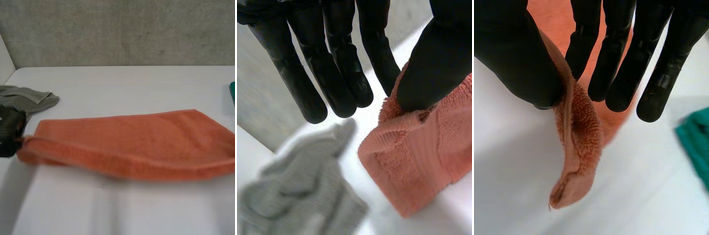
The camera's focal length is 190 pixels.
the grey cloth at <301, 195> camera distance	14.4 inches
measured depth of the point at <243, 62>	25.9 inches
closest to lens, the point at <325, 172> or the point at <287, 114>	The point at <325, 172>
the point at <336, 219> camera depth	11.4 inches
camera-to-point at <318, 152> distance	15.6 inches
